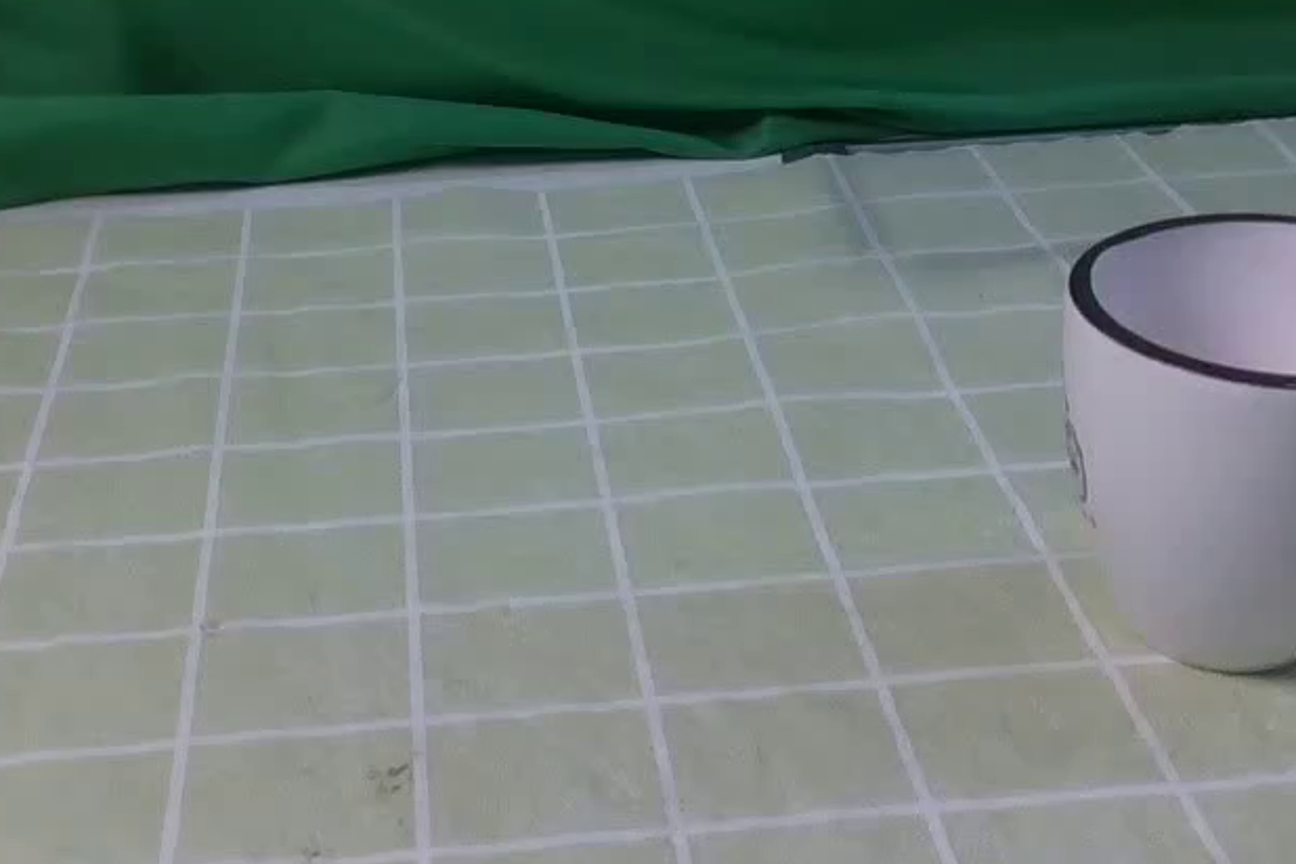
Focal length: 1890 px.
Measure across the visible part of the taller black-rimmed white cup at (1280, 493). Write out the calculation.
Actual size ≈ 9.2 cm
Opposite edges: (1280, 217), (1280, 665)
Size in the image = 665 − 217 = 448 px
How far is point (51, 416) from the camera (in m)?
0.49
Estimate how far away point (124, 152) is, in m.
0.60
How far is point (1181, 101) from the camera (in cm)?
62.6
